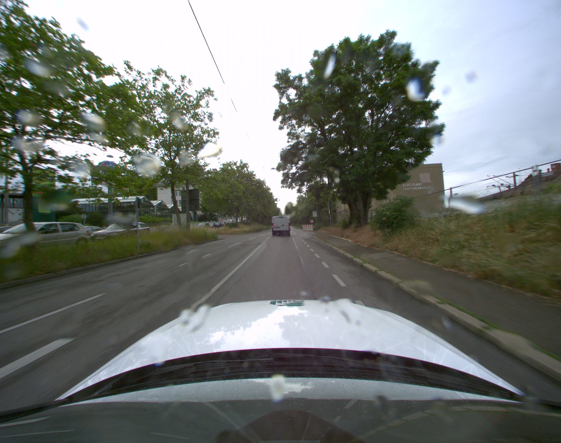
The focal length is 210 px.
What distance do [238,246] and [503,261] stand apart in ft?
40.3

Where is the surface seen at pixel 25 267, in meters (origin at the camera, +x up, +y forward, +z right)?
(-1.49, 6.70, -8.24)

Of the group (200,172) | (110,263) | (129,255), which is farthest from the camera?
(200,172)

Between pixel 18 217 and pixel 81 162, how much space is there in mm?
47389

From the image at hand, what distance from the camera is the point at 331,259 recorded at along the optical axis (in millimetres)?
8213

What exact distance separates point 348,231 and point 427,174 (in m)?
29.8

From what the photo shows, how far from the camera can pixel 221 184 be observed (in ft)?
61.8

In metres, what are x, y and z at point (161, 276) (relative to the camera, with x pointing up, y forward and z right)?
(-1.71, 6.42, -3.77)

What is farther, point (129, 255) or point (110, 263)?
point (129, 255)

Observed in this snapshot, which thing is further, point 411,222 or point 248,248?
point 248,248

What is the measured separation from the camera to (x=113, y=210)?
38.2 m

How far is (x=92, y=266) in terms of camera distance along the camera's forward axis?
833 cm

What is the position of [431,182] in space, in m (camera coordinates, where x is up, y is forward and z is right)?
(6.46, 36.22, 25.31)

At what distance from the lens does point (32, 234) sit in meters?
7.53

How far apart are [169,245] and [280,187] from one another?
33.7ft

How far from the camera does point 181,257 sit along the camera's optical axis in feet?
33.9

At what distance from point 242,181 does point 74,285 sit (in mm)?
33936

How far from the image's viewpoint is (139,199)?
11.5 meters

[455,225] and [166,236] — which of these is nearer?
[455,225]

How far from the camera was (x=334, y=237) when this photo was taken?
57.6 feet

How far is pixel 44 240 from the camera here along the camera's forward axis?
8004mm

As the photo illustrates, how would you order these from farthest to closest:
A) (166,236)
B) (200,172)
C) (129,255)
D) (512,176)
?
(200,172), (166,236), (129,255), (512,176)

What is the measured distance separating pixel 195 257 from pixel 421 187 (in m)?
39.0
